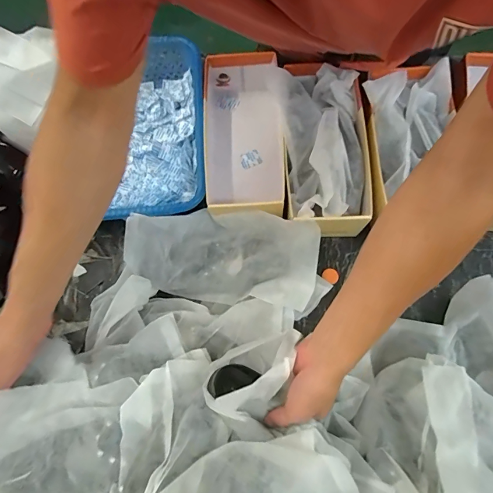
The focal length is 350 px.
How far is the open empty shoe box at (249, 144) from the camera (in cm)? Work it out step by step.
Edge pixels: (245, 53), (244, 210)
Actual size ≈ 27.3 cm
Apparent size = √((245 - 244)² + (210 - 53)²) = 157 px
Distance = focal length · actual size / apparent size = 350 · 27.3 / 157 = 60.9 cm
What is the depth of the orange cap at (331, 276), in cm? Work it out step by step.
Edge pixels: (323, 270), (338, 280)
Actual size ≈ 3.0 cm
Apparent size = √((338 - 323)² + (280 - 270)²) = 18 px
Distance = focal length · actual size / apparent size = 350 · 3.0 / 18 = 58.3 cm
